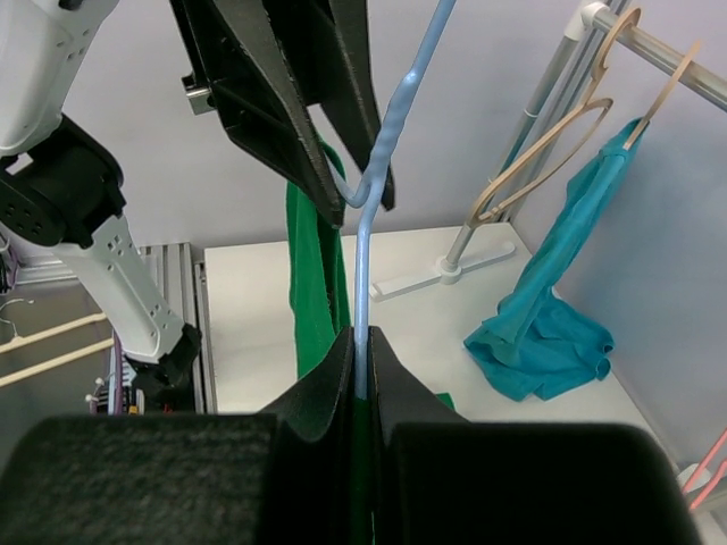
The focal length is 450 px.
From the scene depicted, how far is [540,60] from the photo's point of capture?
31.08 inches

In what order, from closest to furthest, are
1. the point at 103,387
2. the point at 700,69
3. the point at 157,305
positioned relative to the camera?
the point at 700,69 < the point at 157,305 < the point at 103,387

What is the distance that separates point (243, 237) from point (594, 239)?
2.249 ft

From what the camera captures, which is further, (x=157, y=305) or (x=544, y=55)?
(x=544, y=55)

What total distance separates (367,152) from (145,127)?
625mm

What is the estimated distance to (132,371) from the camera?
2.221 ft

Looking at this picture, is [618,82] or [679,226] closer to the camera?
[679,226]

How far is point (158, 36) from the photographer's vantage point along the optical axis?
1.891 feet

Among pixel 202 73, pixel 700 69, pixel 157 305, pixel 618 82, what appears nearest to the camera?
pixel 202 73

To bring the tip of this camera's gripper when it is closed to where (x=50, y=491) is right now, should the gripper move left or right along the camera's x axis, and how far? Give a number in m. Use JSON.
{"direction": "left", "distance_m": 0.021}

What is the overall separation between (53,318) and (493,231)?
0.887 m

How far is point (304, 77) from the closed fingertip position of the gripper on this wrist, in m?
0.117

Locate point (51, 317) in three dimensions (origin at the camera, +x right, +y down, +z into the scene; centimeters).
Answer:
(-51.3, 6.7, 71.1)

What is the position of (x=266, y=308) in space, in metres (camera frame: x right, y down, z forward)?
(-0.182, 0.058, 0.792)

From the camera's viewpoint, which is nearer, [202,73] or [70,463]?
[70,463]

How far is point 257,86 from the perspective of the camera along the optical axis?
170mm

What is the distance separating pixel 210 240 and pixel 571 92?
2.466 feet

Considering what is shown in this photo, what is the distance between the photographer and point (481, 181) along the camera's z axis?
983 mm

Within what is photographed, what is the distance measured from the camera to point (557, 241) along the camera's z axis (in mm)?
455

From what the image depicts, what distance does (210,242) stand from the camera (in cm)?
87.5

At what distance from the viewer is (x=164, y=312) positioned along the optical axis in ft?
1.736

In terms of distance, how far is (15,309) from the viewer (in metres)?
0.709

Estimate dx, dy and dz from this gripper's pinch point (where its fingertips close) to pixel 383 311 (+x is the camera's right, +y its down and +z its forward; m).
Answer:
(0.029, 0.050, 0.677)

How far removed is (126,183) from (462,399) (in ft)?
2.156

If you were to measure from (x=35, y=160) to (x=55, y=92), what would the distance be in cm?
8.3

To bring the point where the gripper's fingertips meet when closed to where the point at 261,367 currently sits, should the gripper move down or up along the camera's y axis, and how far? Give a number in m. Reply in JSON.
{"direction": "down", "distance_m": 0.131}

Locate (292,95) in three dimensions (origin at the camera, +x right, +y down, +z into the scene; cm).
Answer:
(-2.5, -6.0, 14.7)
